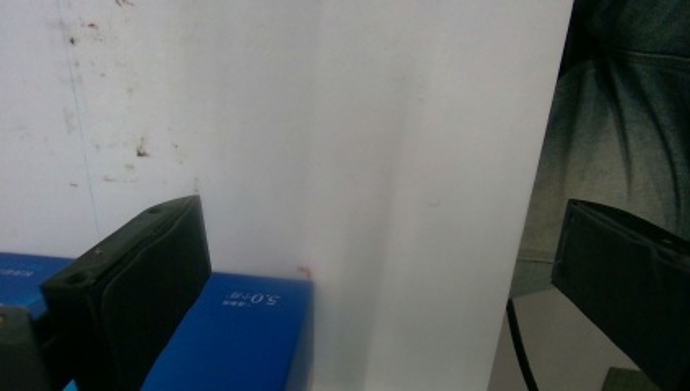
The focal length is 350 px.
The surface at [223, 153] is farther from the camera than the surface at [666, 352] by 166mm.
Along the camera's viewing axis, the surface at [342, 245] is 243mm out.
From the lens, the surface at [117, 347] is about 60mm away.
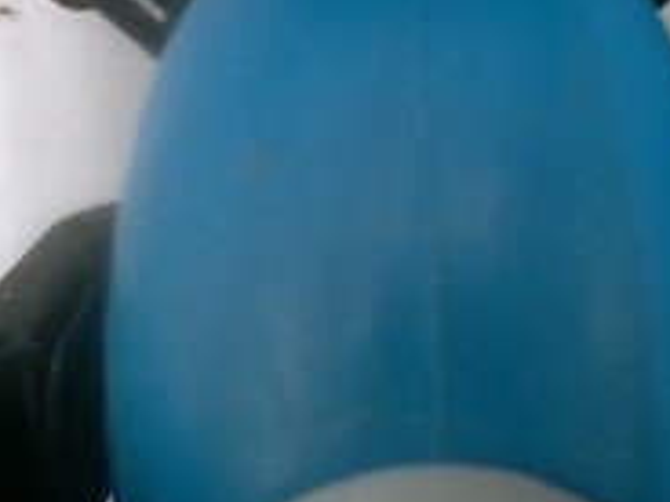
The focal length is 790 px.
Along the camera's viewing axis, the surface at [628, 329] is 65mm out.
From the lens, the surface at [293, 49] is about 71mm away.
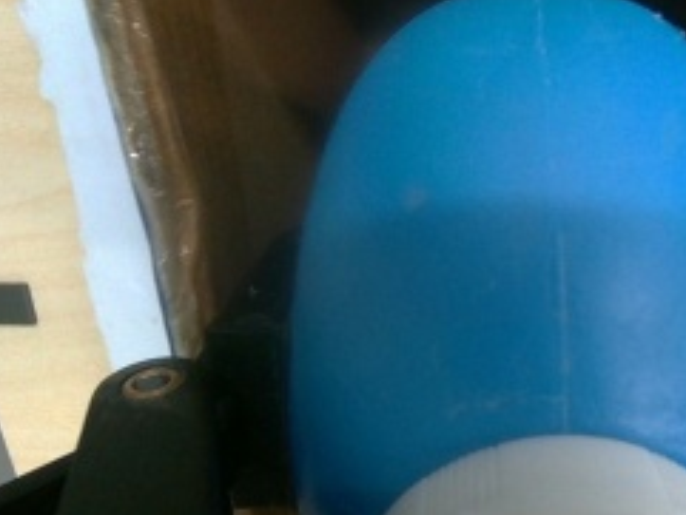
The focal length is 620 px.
Along the camera's viewing axis, the surface at [257, 206] is 95mm out.
From the lens, the surface at [553, 129] is about 67mm away.
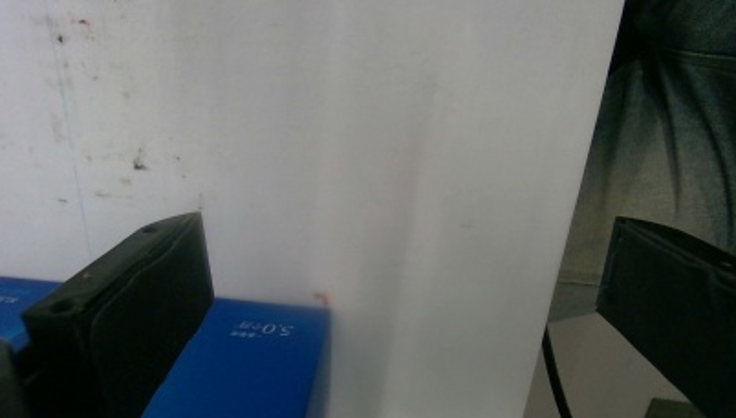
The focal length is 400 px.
Along the camera's viewing axis, the surface at [420, 321] is 257mm out.
From the lens, the surface at [491, 345] is about 261mm away.
